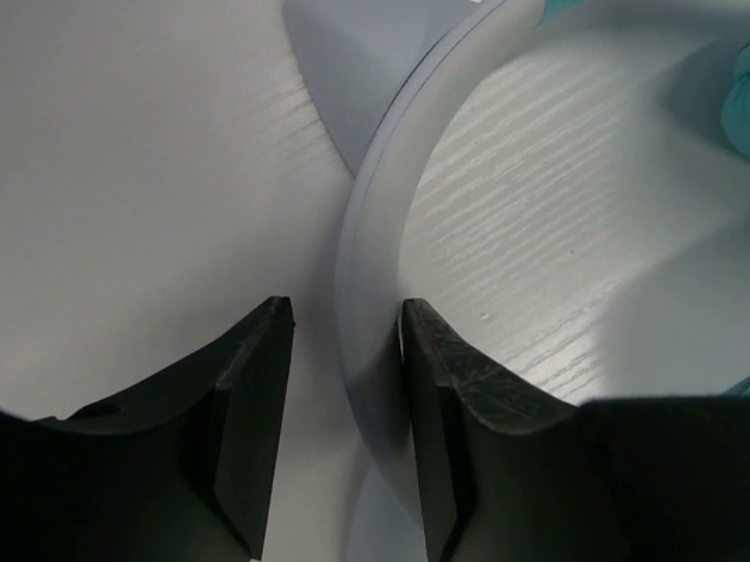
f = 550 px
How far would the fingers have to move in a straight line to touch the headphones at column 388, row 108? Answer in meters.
0.055 meters.
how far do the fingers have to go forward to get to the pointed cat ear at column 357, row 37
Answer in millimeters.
46 millimeters.
